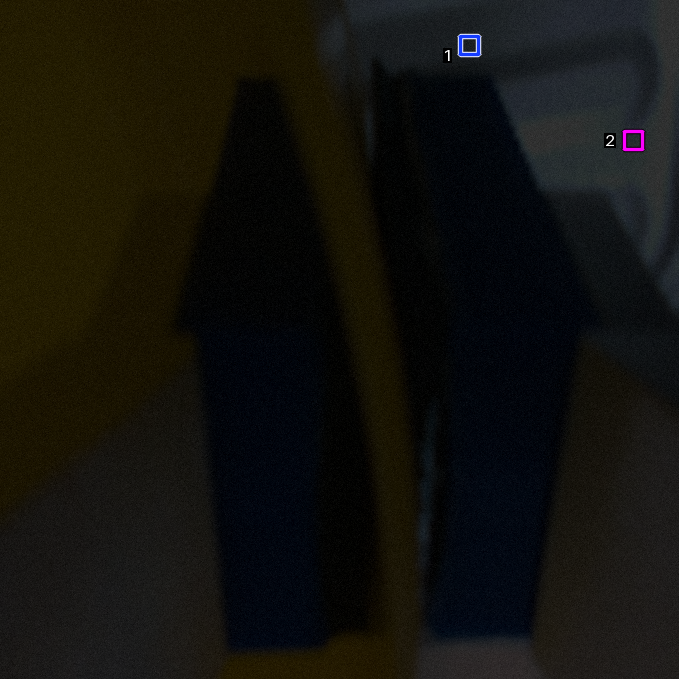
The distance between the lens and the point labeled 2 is 127 millimetres.
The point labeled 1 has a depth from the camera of 120 millimetres.
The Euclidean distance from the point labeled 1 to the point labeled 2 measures 36 millimetres.
